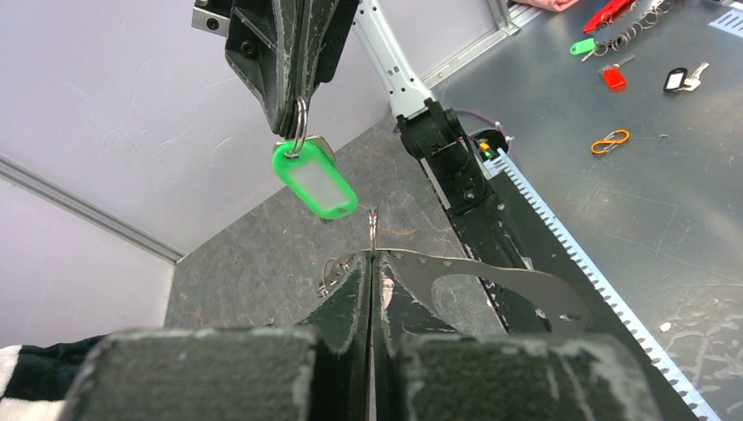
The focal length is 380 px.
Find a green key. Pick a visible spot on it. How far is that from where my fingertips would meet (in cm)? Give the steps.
Where the fingertips would meet: pixel (372, 259), depth: about 14.9 cm
Green key: pixel (314, 180), depth: about 15.6 cm
Ahead = object depth - fingertip depth = 15.6 - 14.9 = 0.7 cm
Right of the fingertips: about -2.4 cm
Down from the fingertips: about -3.2 cm
Distance = sqrt(ahead^2 + right^2 + down^2) = sqrt(0.7^2 + (-2.4)^2 + (-3.2)^2) = 4.1 cm
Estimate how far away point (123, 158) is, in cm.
83.9
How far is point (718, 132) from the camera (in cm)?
46.3
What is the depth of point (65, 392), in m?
0.472
